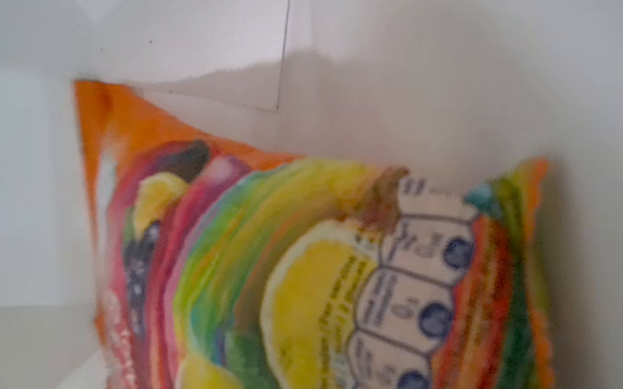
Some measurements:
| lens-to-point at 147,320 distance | 4.4 inches. |
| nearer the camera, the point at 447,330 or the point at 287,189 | The point at 447,330. |
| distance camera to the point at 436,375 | 2.8 inches. |
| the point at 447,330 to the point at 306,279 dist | 1.0 inches. |
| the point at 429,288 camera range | 2.9 inches. |
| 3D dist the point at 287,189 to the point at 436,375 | 1.7 inches. |
